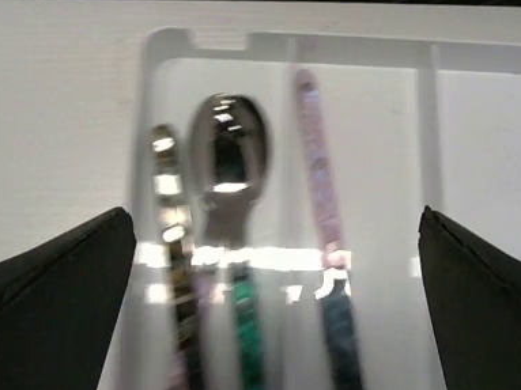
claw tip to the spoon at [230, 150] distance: 13.0cm
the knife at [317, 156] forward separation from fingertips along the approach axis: 11.3cm
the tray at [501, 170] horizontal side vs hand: Right
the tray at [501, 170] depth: 31.4cm
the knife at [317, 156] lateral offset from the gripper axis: 1.7cm right
